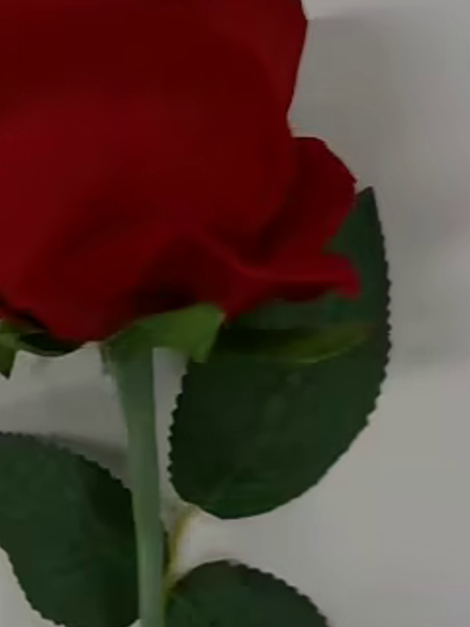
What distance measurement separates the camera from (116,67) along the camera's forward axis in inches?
3.93

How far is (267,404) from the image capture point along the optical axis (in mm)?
158

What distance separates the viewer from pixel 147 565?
152mm

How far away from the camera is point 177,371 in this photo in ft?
0.551

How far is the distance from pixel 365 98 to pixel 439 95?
0.58 inches

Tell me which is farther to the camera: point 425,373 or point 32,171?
point 425,373

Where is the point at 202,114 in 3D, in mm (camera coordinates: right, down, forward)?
(-4, -26, 101)

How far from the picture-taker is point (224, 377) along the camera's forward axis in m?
0.153

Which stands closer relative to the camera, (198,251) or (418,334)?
(198,251)

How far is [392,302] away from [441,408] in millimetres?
24

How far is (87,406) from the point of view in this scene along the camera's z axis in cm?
17.4

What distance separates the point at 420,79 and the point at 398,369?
0.059m

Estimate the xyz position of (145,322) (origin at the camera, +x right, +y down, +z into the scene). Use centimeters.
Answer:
(-1.3, 0.1, 11.1)

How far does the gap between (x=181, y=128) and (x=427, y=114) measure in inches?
2.99

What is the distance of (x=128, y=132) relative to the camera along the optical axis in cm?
10.0

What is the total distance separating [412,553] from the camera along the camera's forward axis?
16.5 cm

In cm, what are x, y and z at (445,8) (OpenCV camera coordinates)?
(4.2, -6.1, 15.8)

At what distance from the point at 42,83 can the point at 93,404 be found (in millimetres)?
89

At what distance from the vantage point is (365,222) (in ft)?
0.530

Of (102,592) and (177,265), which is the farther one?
(102,592)
